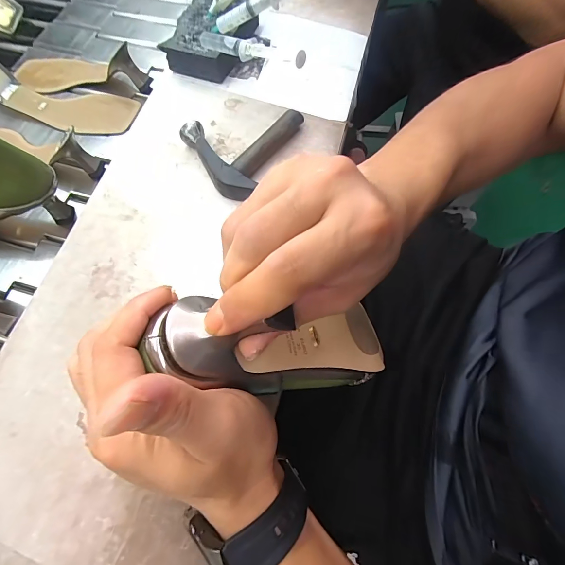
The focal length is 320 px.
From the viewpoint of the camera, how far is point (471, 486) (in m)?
0.33

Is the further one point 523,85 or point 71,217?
point 71,217

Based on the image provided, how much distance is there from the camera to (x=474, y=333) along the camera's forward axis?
0.35 m

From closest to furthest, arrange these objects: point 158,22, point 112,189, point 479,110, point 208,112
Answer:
point 479,110
point 112,189
point 208,112
point 158,22

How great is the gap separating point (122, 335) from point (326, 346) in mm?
128

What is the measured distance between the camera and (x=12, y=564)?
0.23 m

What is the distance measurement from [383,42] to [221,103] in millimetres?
550

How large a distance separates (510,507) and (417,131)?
330 millimetres

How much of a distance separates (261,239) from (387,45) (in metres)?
0.82

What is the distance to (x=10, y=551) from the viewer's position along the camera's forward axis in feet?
0.76

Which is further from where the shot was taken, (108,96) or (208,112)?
(108,96)

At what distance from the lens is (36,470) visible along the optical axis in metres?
0.25

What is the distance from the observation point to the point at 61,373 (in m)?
0.28

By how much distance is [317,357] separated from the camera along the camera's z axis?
215 millimetres

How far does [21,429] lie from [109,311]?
0.367ft

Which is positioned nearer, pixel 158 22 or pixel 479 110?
pixel 479 110

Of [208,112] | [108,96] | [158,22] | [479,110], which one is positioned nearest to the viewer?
[479,110]

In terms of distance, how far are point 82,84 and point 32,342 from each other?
1.347ft

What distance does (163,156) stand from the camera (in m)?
0.36

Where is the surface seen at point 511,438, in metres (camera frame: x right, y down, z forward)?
(0.195, 0.132, 0.293)

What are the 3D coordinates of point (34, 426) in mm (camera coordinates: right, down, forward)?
(-203, 116, 262)

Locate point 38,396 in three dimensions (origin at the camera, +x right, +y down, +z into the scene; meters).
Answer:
(-0.206, 0.095, 0.269)

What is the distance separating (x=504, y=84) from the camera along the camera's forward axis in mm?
264
